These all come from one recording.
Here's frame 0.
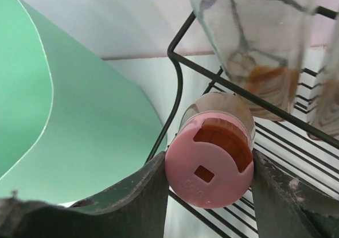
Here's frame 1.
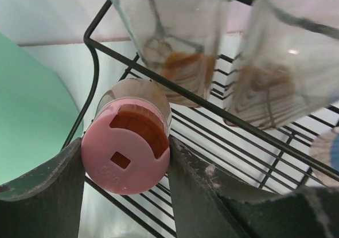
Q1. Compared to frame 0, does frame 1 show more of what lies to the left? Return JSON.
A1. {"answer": "no"}

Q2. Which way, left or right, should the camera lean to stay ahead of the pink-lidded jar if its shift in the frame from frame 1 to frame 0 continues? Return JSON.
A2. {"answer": "right"}

